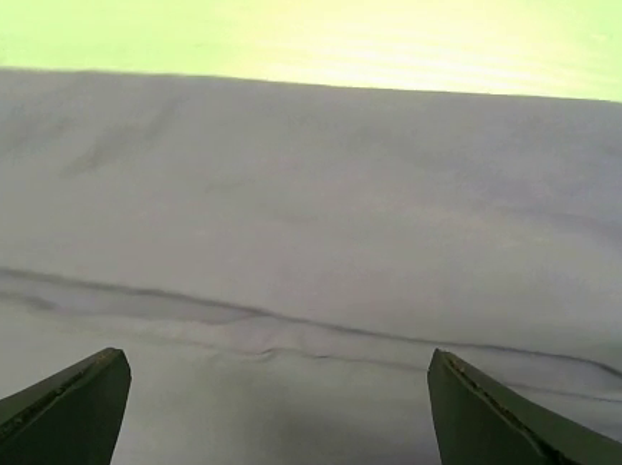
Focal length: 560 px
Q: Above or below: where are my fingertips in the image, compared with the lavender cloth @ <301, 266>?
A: Below.
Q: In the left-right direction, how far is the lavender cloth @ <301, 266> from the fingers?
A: Right by 0.6 cm.
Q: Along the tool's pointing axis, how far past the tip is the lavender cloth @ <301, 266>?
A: 7.1 cm.
